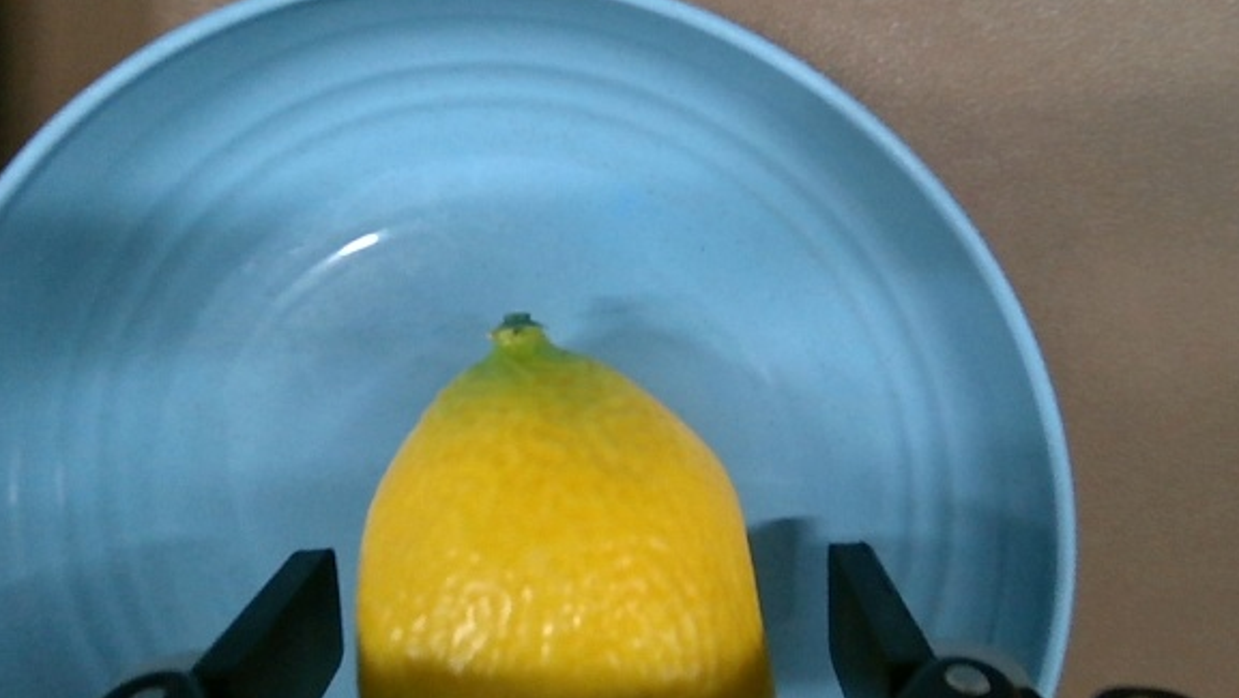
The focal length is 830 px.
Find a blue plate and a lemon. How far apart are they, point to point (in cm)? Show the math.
Blue plate: pixel (237, 263), depth ≈ 14.2 cm
Lemon: pixel (561, 604), depth ≈ 9.7 cm
Offset across the image ≈ 7.2 cm
Depth offset = 14.2 - 9.7 = 4.5 cm
Straight-line distance = √(offset across the image² + depth offset²) = √(7.2² + 4.5²) = 8.5 cm
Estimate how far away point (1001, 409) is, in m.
0.132
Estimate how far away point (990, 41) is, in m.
0.145
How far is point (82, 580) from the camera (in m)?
0.145
